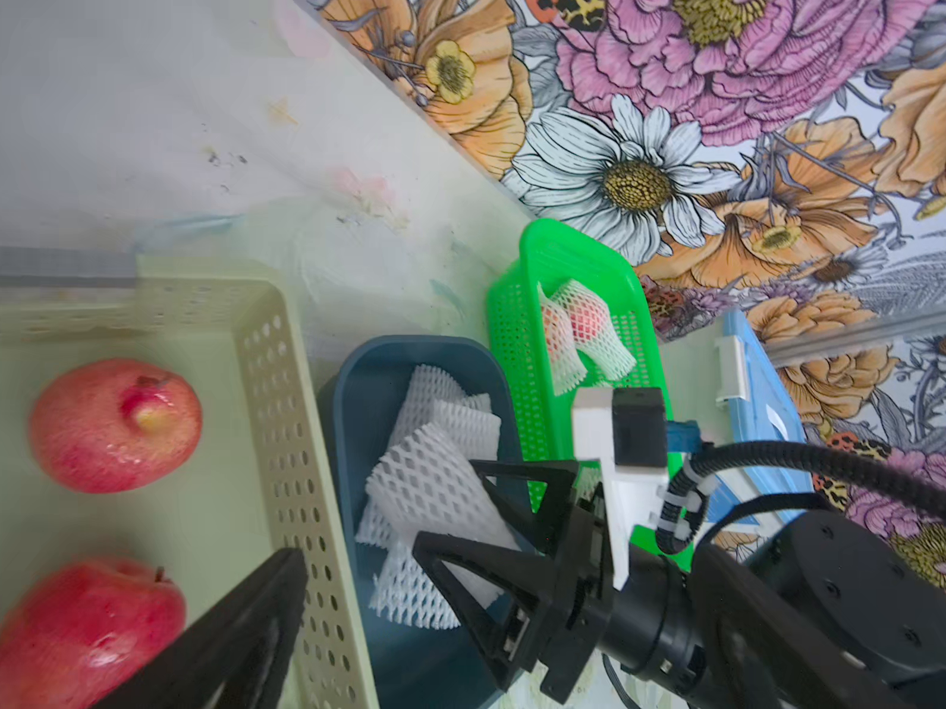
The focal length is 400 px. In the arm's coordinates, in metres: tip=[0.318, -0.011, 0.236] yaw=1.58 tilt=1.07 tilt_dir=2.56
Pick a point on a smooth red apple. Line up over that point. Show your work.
Smooth red apple: pixel (117, 417)
Where the gripper would land: (239, 526)
Error right in the picture: about -0.071 m
Error up in the picture: about 0.050 m
Picture right, in the arm's axes = (cos(yaw), sin(yaw)) = (cos(1.58), sin(1.58)) = (-0.009, 1.000)
Picture up, in the arm's axes = (-sin(yaw), cos(yaw)) = (-1.000, -0.009)
Move = error right * picture right + error up * picture up = -0.071 * (-0.009, 1.000) + 0.050 * (-1.000, -0.009) = (-0.049, -0.071) m
Goal = tip + move = (0.318, -0.011) + (-0.049, -0.071) = (0.269, -0.082) m
Distance to move = sqrt((-0.049)^2 + (-0.071)^2) = 0.086 m
Lined up before the move (within 0.02 m)? 0.086 >= 0.02, so no
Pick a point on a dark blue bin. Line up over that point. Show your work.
Dark blue bin: pixel (430, 674)
Where the gripper would land: (239, 526)
Error right in the picture: about 0.142 m
Error up in the picture: about -0.102 m
Picture right, in the arm's axes = (cos(yaw), sin(yaw)) = (cos(1.58), sin(1.58)) = (-0.009, 1.000)
Picture up, in the arm's axes = (-sin(yaw), cos(yaw)) = (-1.000, -0.009)
Move = error right * picture right + error up * picture up = 0.142 * (-0.009, 1.000) + (-0.102) * (-1.000, -0.009) = (0.101, 0.143) m
Goal = tip + move = (0.318, -0.011) + (0.101, 0.143) = (0.419, 0.132) m
Distance to move = sqrt(0.101^2 + 0.143^2) = 0.175 m
Lined up before the move (within 0.02 m)? 0.175 >= 0.02, so no
